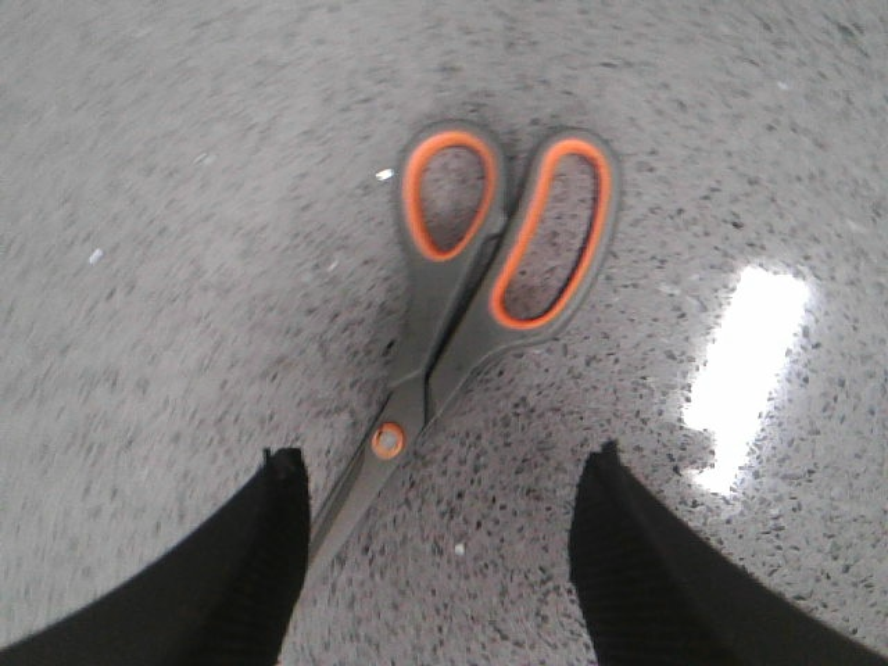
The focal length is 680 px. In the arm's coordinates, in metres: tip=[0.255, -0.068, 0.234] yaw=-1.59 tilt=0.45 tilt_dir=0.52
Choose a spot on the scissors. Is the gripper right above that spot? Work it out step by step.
Scissors: pixel (461, 325)
Spot straight below the gripper: (517, 412)
Error right in the image ≈ -0.019 m
Error up in the image ≈ 0.030 m
Image right, in the arm's axes = (cos(yaw), sin(yaw)) = (cos(-1.59), sin(-1.59)) = (-0.019, -1.000)
Image up, in the arm's axes = (-sin(yaw), cos(yaw)) = (1.000, -0.019)
Move = error right · image right + error up · image up = -0.019 · (-0.019, -1.000) + 0.030 · (1.000, -0.019) = (0.030, 0.018) m
Goal = tip + move = (0.255, -0.068) + (0.030, 0.018) = (0.285, -0.050) m
Length of the move = √(0.030² + 0.018²) = 0.035 m
Lined up (within 0.02 m)? 0.035 ≥ 0.02, so no
